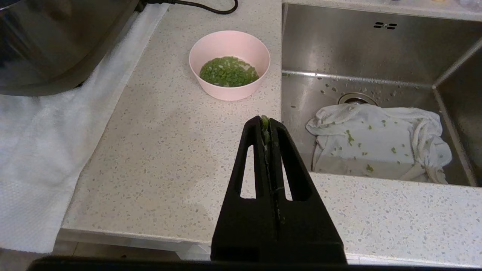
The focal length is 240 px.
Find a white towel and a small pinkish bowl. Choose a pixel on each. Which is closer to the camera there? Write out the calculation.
White towel: pixel (379, 142), depth ≈ 54.6 cm
Small pinkish bowl: pixel (224, 43), depth ≈ 38.7 cm
Depths: 38.7 < 54.6
Closer to the camera: small pinkish bowl
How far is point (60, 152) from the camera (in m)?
0.308
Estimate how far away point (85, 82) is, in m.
0.351
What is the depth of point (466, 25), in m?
0.508
